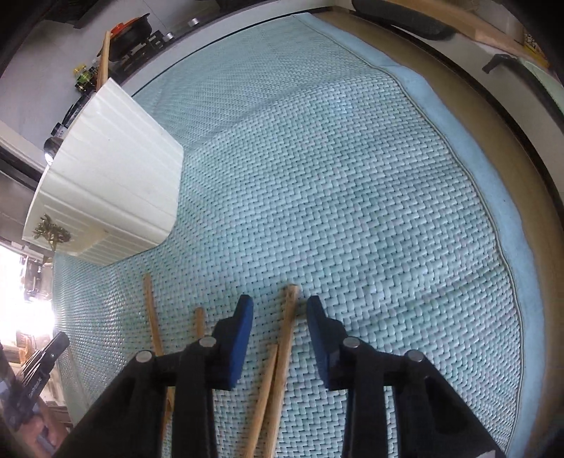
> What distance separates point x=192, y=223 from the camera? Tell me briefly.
0.173 m, roughly.
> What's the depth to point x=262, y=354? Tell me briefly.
Maybe 0.125 m.
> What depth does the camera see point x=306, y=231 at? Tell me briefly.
About 0.140 m from the camera.
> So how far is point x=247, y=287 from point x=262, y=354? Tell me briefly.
Approximately 0.046 m.
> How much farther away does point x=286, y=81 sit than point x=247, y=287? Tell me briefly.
About 0.056 m.
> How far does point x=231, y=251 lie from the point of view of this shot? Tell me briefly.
0.153 m, roughly.
